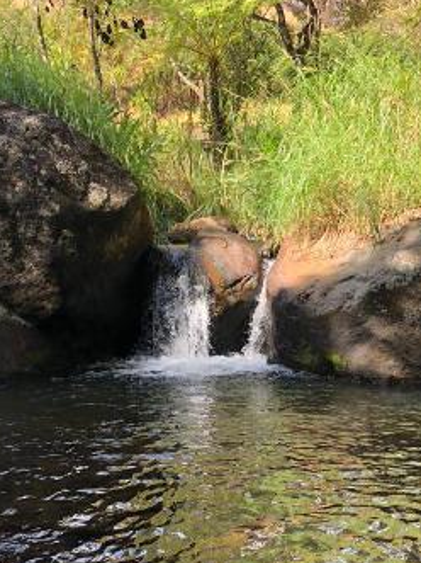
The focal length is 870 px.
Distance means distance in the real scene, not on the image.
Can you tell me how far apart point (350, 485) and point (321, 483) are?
0.15m

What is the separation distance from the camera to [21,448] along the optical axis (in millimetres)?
5038

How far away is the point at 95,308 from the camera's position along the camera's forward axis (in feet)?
27.7

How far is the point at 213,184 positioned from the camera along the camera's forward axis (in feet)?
34.0

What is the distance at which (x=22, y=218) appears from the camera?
25.9ft

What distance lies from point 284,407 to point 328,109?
420 centimetres

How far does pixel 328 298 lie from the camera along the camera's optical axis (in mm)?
7443

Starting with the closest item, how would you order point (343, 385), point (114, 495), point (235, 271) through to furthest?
point (114, 495) < point (343, 385) < point (235, 271)

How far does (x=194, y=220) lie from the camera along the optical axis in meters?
9.90

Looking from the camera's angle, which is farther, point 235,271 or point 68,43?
point 68,43

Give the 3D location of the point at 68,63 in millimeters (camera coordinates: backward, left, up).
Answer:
(-10797, 1717, 2613)

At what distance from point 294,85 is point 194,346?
4038mm

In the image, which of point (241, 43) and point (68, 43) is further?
point (68, 43)

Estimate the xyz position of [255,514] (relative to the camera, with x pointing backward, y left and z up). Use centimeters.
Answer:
(-378, -20, -103)

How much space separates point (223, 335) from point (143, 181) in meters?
2.33

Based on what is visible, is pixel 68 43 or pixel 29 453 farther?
pixel 68 43

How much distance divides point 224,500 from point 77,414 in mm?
2243

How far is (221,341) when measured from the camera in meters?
8.66

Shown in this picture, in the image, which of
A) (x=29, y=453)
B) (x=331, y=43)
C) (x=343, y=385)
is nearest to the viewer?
(x=29, y=453)

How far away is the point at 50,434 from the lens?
538 cm

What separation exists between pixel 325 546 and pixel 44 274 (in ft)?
16.9

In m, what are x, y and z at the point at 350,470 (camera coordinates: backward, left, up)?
(-4.42, -0.72, -0.97)

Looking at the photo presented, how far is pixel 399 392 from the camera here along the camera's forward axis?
261 inches
